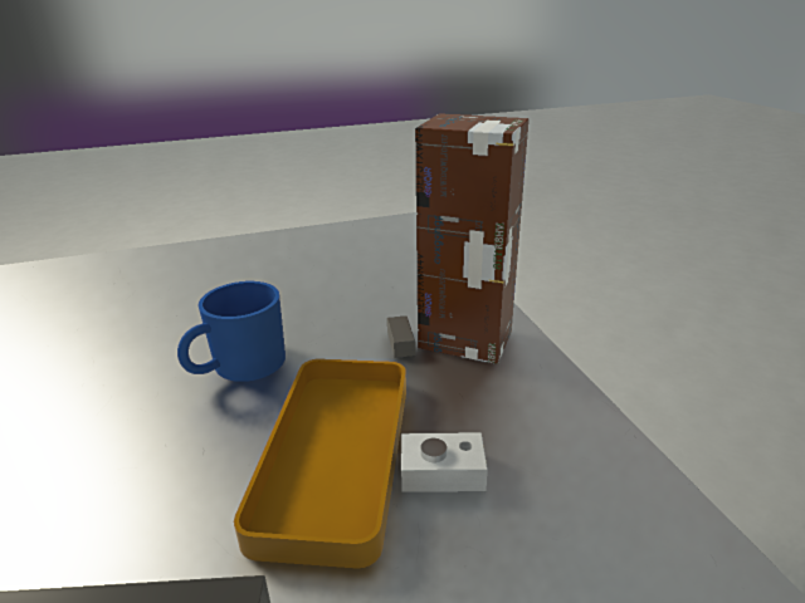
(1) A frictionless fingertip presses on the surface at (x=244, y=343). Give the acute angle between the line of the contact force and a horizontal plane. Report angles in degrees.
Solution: 2°
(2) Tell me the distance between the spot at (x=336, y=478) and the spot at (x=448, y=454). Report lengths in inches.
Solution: 3.5 in
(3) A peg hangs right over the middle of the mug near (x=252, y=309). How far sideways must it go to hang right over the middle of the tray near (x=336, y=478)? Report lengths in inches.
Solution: 6.8 in
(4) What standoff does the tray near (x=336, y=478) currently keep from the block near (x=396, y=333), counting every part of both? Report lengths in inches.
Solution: 1.6 in
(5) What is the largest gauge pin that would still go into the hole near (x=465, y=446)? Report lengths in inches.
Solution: 0.4 in
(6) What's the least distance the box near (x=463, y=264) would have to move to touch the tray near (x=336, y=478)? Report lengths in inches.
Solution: 2.5 in
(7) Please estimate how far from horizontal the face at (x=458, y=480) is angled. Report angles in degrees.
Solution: 90°
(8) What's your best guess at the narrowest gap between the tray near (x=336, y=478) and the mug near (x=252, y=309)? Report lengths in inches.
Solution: 1.6 in
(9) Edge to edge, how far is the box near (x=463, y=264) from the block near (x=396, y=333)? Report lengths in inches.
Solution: 0.2 in
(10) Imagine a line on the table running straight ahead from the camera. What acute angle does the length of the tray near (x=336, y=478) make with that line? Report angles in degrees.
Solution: 6°
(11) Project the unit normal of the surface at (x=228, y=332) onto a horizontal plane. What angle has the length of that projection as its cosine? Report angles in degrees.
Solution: 2°
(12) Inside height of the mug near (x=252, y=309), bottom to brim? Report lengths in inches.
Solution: 2.6 in
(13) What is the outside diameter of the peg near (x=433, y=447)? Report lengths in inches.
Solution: 0.8 in
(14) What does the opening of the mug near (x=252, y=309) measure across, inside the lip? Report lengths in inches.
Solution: 2.7 in
